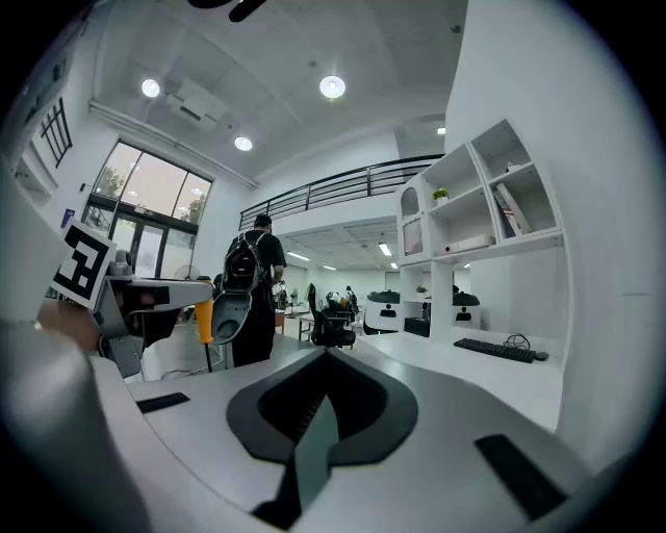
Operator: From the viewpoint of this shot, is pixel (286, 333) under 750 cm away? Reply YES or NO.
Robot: YES
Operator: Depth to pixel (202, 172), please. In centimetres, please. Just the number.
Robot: 386.6
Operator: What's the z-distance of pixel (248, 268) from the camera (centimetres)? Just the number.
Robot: 128.5
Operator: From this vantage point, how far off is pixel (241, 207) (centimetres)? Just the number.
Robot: 507.7
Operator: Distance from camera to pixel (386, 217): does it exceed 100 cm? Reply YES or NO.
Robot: YES
